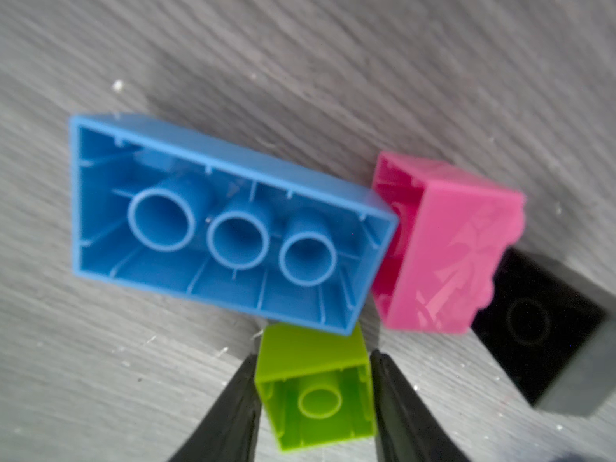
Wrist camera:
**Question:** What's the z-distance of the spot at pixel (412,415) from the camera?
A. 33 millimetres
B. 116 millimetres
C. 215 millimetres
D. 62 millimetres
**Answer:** D

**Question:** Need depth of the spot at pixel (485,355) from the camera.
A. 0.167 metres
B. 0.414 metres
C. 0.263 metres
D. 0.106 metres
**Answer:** D

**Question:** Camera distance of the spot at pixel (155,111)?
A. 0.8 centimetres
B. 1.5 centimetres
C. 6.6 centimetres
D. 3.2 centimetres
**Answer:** C

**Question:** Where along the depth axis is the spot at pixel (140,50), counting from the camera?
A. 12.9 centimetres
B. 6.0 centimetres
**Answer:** B

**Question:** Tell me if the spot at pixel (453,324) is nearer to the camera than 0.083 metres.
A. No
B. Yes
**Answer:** B

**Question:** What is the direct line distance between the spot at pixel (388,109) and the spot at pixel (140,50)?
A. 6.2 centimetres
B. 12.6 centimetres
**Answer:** A

